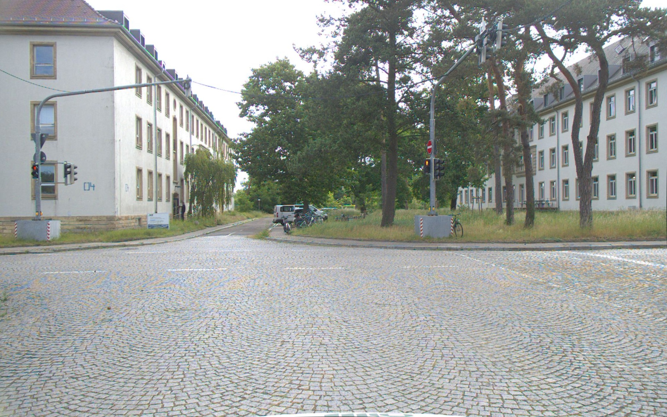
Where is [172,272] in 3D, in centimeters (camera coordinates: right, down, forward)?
(-399, 155, 1343)

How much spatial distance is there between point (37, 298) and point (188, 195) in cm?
4920

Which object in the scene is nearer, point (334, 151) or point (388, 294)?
point (388, 294)

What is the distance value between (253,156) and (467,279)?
110 ft

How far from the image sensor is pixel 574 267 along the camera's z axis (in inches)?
564

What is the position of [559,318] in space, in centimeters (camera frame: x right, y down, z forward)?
(307, 150, 780)

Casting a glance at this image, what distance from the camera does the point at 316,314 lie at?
8.05 m

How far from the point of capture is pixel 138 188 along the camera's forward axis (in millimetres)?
40031

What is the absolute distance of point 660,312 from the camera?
27.8 feet

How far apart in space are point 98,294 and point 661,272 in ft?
40.1

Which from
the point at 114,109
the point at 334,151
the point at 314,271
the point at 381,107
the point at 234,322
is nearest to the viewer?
the point at 234,322

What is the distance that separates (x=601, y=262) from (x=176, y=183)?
42736 mm

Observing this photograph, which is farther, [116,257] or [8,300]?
[116,257]

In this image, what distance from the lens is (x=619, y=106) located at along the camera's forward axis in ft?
165

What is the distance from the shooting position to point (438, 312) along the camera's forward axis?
8.23m

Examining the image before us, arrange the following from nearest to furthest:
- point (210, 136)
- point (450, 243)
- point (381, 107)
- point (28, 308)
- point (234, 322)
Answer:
point (234, 322) < point (28, 308) < point (450, 243) < point (381, 107) < point (210, 136)

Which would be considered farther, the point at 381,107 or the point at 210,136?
the point at 210,136

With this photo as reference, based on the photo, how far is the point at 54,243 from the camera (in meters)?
24.8

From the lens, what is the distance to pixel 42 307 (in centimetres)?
903

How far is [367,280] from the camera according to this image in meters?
11.8

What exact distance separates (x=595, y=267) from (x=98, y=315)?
11.6m

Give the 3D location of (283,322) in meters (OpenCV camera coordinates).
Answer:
(-0.73, 1.50, 7.50)

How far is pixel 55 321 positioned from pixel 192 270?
6.02m
